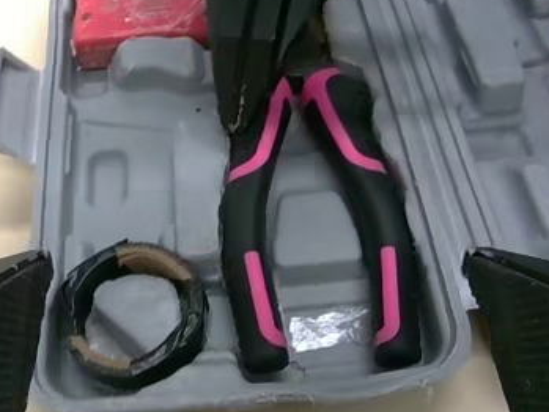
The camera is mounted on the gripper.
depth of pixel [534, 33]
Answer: 237mm
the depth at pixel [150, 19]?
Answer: 233mm
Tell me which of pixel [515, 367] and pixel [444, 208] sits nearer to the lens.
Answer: Pixel [515, 367]
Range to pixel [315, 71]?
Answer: 218mm
